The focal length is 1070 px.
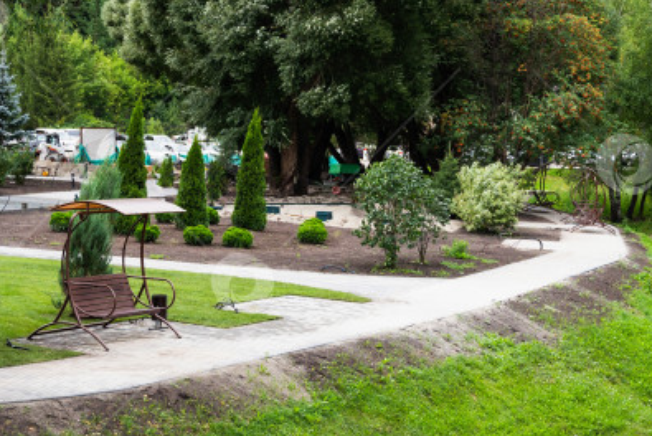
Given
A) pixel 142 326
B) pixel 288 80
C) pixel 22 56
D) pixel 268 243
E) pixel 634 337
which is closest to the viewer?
pixel 142 326

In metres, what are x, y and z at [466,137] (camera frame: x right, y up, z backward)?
(4.15, 2.37, -31.65)

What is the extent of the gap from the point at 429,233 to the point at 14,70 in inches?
1552

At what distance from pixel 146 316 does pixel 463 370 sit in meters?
4.05

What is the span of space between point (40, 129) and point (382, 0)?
2623 cm

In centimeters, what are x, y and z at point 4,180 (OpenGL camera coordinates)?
(-1092, 127, -3653)

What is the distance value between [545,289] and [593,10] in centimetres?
1771

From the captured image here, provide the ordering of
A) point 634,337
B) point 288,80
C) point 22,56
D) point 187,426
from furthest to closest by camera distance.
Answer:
point 22,56
point 288,80
point 634,337
point 187,426

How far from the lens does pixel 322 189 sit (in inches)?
1353

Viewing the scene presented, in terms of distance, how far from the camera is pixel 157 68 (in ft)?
118

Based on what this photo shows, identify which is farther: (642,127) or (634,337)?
(642,127)

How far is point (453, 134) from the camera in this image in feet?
103

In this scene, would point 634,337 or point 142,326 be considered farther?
point 634,337

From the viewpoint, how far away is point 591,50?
108 ft

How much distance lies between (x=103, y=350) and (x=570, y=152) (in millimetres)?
23475

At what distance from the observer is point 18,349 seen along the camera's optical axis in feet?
39.9

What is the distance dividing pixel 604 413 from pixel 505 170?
13473 millimetres

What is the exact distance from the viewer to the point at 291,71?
97.9 feet

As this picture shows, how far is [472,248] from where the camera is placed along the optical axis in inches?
934

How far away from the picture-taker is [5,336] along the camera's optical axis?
41.9 ft

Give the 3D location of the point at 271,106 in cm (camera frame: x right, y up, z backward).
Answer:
(-164, 337, -3236)

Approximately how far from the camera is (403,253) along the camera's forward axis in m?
22.3

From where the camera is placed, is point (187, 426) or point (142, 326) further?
point (142, 326)
